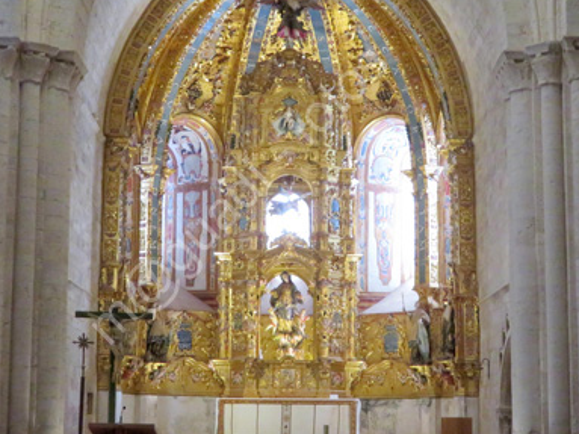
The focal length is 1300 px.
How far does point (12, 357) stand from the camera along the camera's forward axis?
15.4m

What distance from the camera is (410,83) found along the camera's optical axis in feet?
78.9

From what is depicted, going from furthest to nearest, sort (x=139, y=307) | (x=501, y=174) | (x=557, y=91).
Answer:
(x=139, y=307)
(x=501, y=174)
(x=557, y=91)

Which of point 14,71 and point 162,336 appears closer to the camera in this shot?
point 14,71

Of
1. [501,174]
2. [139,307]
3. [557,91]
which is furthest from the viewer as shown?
[139,307]

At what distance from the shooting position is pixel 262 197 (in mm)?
25512

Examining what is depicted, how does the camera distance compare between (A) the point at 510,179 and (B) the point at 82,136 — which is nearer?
(A) the point at 510,179

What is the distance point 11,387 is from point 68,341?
2.78 metres

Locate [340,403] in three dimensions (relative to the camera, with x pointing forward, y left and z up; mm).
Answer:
(23964, -945, -3426)

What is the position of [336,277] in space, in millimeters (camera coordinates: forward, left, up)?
(25247, -908, -1174)

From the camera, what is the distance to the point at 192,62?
24.7 m

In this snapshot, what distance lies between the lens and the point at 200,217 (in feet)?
86.6

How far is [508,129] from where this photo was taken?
16659mm

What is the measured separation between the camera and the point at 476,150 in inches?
868

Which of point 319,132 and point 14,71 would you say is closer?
point 14,71

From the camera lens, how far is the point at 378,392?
24.6 metres

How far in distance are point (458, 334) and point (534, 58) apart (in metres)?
7.54

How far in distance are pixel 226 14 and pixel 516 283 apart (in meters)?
10.6

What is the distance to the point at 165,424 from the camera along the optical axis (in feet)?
79.9

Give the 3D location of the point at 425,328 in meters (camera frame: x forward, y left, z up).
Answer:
(23.43, -2.44, -2.01)

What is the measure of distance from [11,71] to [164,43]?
831 centimetres

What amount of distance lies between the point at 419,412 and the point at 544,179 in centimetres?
937

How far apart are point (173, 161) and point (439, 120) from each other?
5.88m
